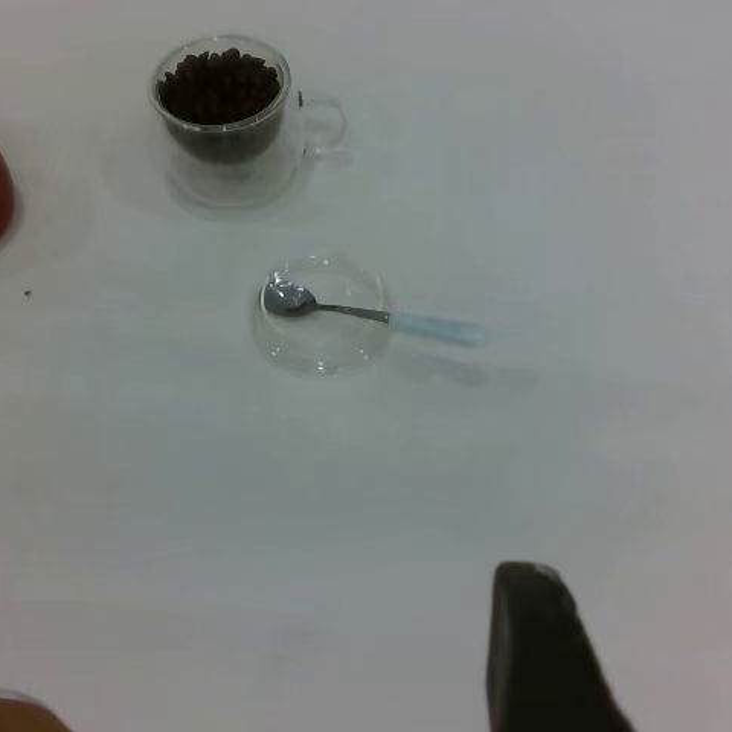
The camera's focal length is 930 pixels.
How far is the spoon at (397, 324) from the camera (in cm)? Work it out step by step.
Physical size ≈ 13.4 cm
Edges: (264, 293), (479, 344)
Size in the image = sqrt((479 - 264)^2 + (344 - 293)^2) = 221 px
Distance from the camera = focal length * physical size / size in the image = 930 * 13.4 / 221 = 56.4 cm
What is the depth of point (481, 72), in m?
0.676
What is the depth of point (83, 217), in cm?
61.8
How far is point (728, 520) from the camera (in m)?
0.491
